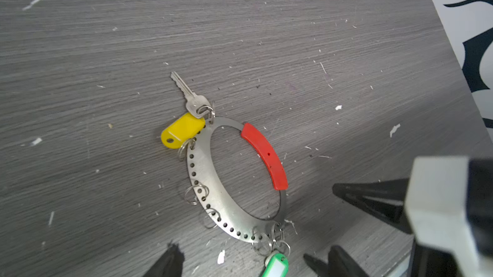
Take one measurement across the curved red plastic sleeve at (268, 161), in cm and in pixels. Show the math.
True span ≈ 8.2 cm
Edge pixels: (245, 123), (286, 189)
Span in pixels = sqrt((286 - 245)^2 + (189 - 123)^2) = 78 px
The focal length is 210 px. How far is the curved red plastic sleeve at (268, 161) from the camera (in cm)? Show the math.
Distance = focal length * true span / span in pixels = 210 * 8.2 / 78 = 22.1 cm
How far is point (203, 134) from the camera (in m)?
0.213
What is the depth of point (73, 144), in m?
0.174
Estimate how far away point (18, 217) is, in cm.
15.4
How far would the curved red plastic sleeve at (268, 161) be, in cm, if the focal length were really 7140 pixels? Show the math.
Distance = focal length * true span / span in pixels = 7140 * 8.2 / 78 = 750.6 cm
